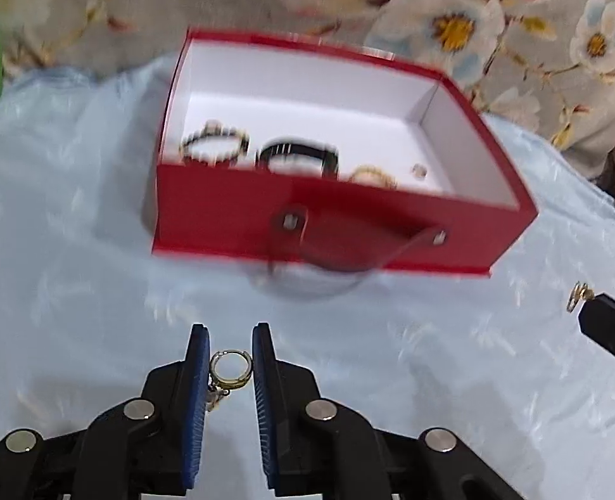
Estimate depth: the open red box at 331,222. Use inches.
~11.3 inches.
Quick one: depth of the point at 210,270? Use inches.
~11.4 inches.
Distance of the point at 387,467 relative to the open red box at 331,222? Use inches.
~8.9 inches.
i need the depth for the point at 349,136
Use inches.
~17.8 inches.
Compute the depth of the point at 253,145 in camera coordinates. Use inches.
~15.6 inches.
Need depth of the point at 387,467 from the camera. Use inches.
~2.8 inches.
